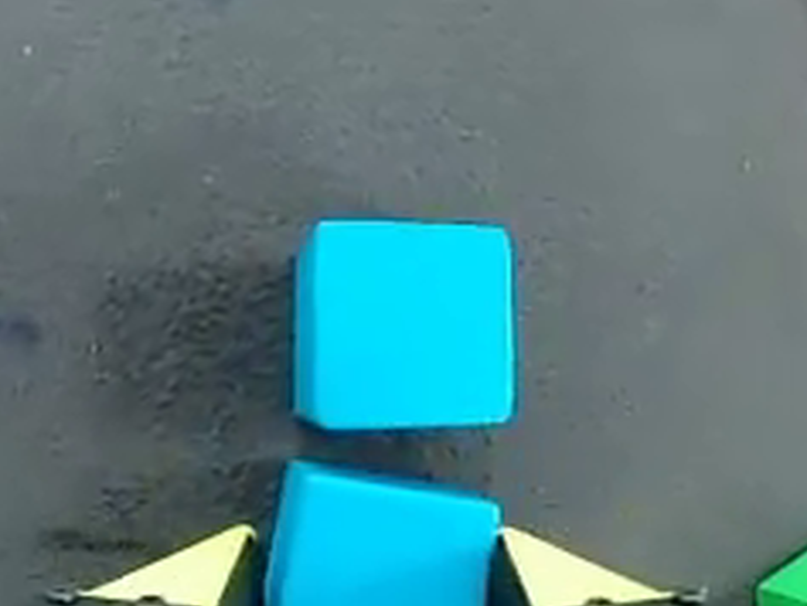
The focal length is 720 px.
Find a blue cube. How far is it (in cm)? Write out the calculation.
Position in the image: (403, 304)
Endpoints: (406, 222), (406, 427)
Span in pixels = 427 - 222 = 205 px
Real span ≈ 3.0 cm
Distance = focal length × real span / span in pixels = 720 × 3.0 / 205 = 10.5 cm
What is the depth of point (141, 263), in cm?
12.6
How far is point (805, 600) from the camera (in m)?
0.125
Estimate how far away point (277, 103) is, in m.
0.137
